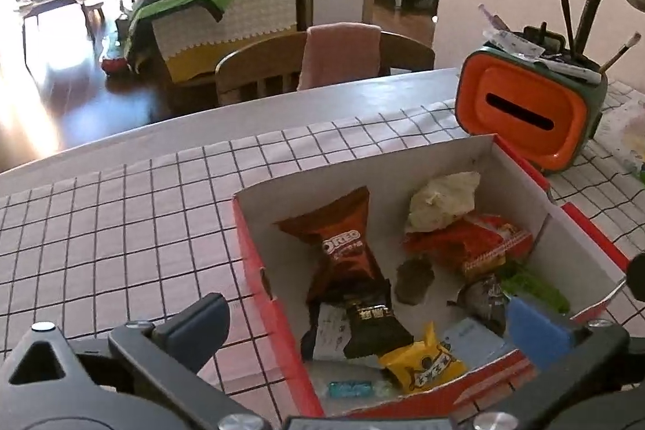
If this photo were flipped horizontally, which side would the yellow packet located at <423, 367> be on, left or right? left
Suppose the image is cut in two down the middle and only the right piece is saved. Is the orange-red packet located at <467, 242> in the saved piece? yes
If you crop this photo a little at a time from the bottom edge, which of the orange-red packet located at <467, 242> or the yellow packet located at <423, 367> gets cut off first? the yellow packet
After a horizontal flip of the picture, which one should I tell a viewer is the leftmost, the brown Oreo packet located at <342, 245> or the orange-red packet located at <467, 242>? the orange-red packet
